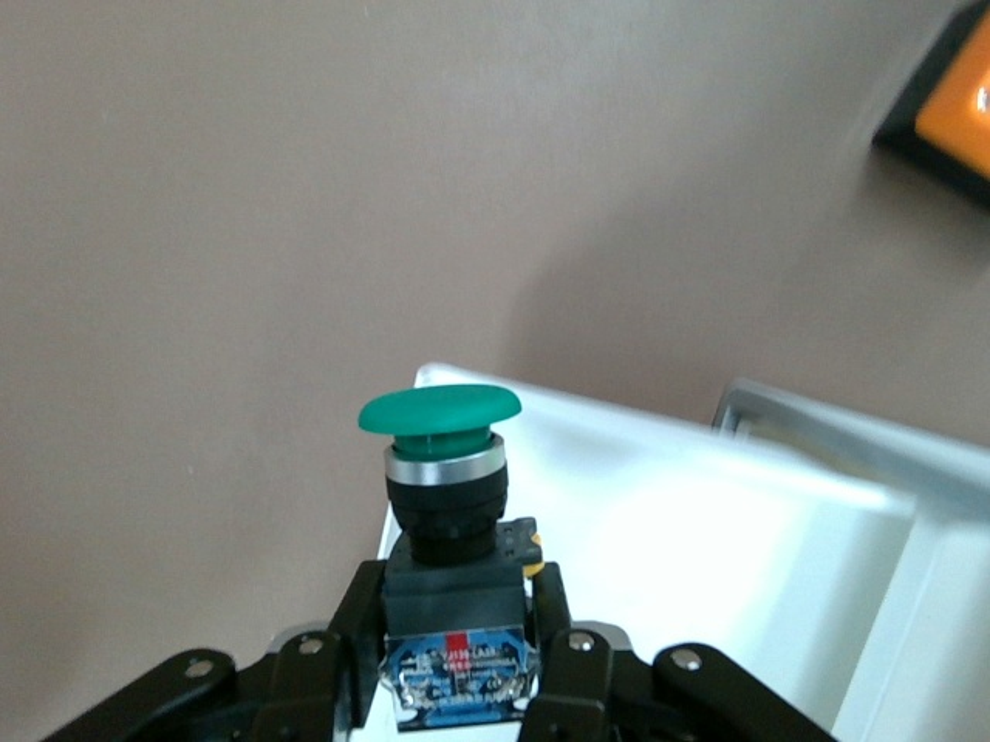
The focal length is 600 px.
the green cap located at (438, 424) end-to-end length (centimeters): 3.6
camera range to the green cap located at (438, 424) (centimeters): 13.8
